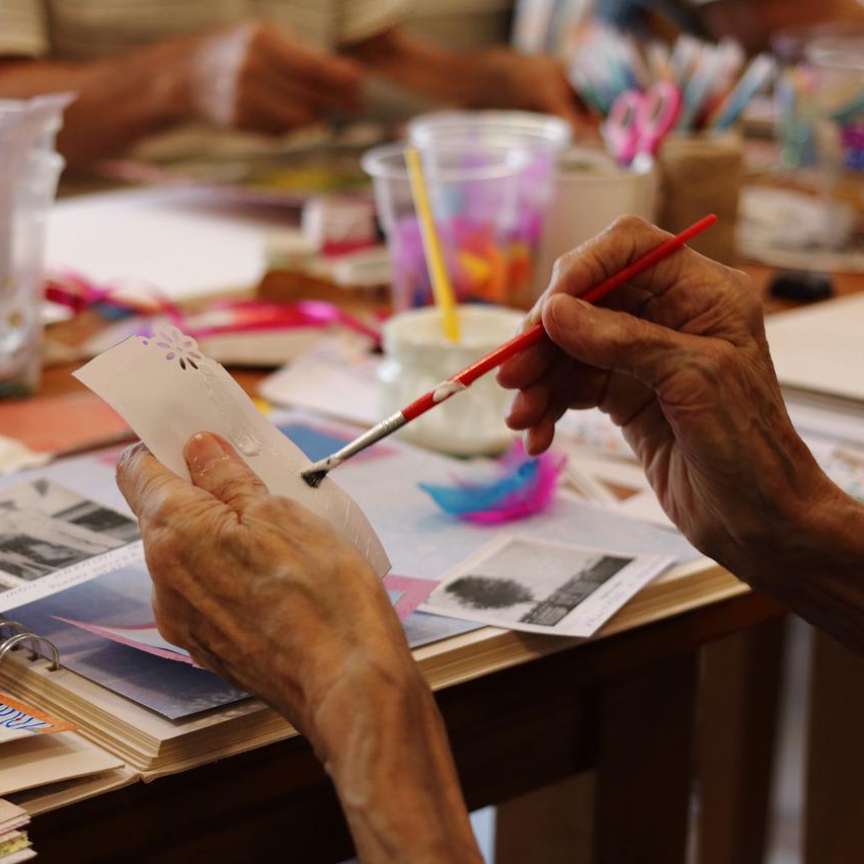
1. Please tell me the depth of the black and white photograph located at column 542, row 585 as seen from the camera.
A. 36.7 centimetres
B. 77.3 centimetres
B
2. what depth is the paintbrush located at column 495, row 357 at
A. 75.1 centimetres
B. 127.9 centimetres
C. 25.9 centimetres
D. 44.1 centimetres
A
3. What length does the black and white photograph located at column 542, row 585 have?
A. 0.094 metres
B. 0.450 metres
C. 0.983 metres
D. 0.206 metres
A
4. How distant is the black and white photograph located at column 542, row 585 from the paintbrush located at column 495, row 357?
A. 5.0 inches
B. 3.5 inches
B
